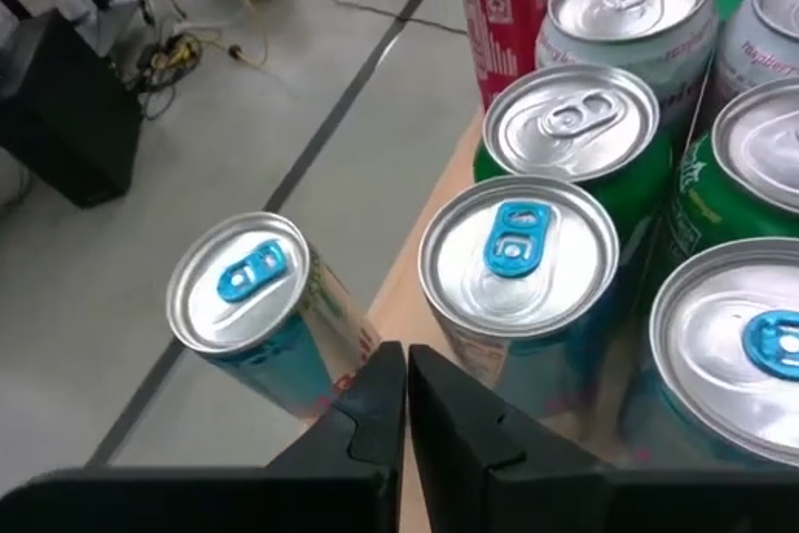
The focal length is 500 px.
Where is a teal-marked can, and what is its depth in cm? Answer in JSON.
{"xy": [737, 394], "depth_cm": 9.9}
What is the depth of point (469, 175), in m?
0.323
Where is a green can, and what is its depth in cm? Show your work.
Pixel: (569, 125)
Opposite edges: (500, 93), (662, 196)
Apparent size = √((662 - 500)² + (196 - 93)²) = 192 px
Real size ≈ 6.4 cm
Distance from the camera = focal length · real size / apparent size = 500 · 6.4 / 192 = 16.7 cm
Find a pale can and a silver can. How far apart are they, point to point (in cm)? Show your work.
Pale can: at (645, 33), depth ≈ 17.1 cm
Silver can: at (265, 315), depth ≈ 14.9 cm
Offset across the image ≈ 15.9 cm
Depth offset = 17.1 - 14.9 = 2.2 cm
Total distance = √(offset across the image² + depth offset²) = √(15.9² + 2.2²) = 16.1 cm
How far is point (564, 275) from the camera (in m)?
0.122
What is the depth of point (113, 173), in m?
2.068
